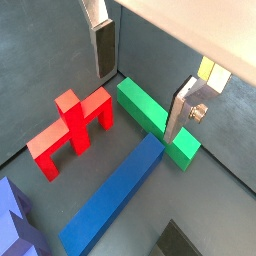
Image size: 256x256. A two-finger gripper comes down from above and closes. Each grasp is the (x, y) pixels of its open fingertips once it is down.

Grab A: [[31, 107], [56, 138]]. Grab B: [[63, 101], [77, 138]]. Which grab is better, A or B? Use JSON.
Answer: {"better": "B", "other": "misses"}

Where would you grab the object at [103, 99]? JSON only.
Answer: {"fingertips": [[55, 107], [69, 141]]}

